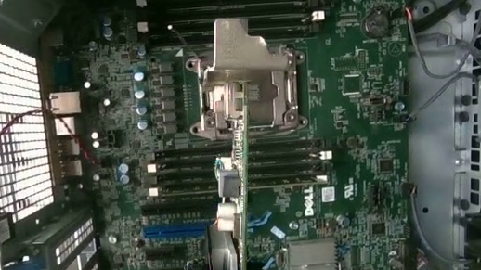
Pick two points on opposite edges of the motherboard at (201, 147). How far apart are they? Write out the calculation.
True span: about 28.4 cm
Opposite edges: (89, 149), (406, 146)
Span in the image = sqrt((406 - 89)^2 + (149 - 146)^2) = 317 px
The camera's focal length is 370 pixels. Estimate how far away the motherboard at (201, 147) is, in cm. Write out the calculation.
Distance from the camera = focal length * true span / span in the image = 370 * 28.4 / 317 = 33.1 cm
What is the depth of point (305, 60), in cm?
31.7
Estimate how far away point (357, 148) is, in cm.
32.7
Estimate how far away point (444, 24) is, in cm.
33.6
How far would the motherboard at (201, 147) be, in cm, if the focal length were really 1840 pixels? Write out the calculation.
Distance from the camera = focal length * true span / span in the image = 1840 * 28.4 / 317 = 164.8 cm
